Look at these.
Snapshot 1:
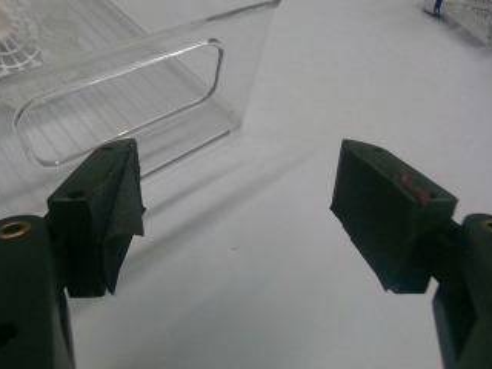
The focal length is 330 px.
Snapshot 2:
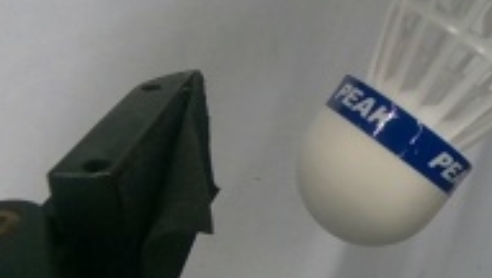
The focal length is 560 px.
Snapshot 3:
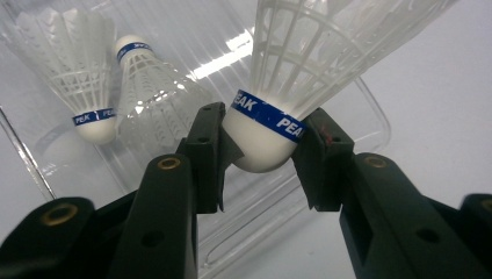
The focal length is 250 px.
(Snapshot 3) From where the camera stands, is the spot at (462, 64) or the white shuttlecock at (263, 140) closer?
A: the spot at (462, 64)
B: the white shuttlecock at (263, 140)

B

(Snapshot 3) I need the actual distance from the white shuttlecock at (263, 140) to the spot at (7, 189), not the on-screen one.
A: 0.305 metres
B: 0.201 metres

B

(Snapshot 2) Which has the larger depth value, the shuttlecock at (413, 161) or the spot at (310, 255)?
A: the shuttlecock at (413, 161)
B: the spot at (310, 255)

B

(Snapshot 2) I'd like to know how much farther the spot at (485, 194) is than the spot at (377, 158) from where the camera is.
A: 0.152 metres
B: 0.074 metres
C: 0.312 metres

B

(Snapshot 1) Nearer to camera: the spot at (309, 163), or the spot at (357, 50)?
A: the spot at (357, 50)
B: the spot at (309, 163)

B

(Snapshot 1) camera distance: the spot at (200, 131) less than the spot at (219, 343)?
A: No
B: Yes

A

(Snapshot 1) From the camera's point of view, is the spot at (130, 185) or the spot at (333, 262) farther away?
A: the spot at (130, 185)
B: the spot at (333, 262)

B

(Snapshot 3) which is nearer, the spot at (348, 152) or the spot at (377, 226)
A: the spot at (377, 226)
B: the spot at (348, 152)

A

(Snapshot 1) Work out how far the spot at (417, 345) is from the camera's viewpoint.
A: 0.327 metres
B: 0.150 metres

B

